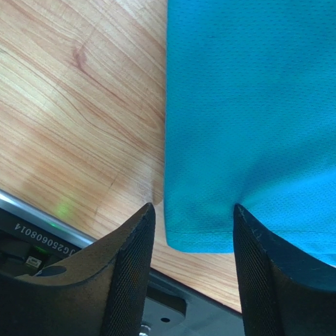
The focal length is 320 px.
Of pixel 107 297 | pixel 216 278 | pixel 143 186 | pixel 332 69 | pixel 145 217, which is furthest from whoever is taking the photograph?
pixel 216 278

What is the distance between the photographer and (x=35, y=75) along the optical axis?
12.3 centimetres

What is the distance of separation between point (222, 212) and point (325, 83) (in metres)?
0.07

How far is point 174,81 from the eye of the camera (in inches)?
4.41

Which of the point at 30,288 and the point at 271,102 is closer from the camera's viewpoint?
the point at 30,288

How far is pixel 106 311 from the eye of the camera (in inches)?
2.61

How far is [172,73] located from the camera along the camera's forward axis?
0.11 m

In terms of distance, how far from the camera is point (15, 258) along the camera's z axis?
0.548 ft

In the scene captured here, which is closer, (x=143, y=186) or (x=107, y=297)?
(x=107, y=297)

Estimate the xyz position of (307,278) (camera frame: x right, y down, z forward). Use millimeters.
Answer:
(30, 24, 65)

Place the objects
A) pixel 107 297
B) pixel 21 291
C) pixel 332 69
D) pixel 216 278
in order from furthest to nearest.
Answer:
pixel 216 278 → pixel 332 69 → pixel 107 297 → pixel 21 291

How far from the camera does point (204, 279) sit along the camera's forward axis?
19.2 cm

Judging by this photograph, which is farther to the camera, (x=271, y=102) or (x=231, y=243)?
(x=231, y=243)

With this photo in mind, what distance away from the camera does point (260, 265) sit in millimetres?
81

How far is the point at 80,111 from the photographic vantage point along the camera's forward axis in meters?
0.13

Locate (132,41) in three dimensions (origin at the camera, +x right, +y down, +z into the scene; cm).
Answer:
(-1.2, -4.3, 10.9)

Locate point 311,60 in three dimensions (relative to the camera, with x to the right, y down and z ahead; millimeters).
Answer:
(47, -35, 99)

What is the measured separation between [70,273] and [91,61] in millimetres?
76

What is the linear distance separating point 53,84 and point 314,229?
0.13m

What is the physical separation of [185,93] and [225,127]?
0.02 metres

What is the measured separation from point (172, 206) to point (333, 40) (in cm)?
9.4

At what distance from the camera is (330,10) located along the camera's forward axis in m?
0.09

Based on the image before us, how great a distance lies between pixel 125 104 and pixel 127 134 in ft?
0.04
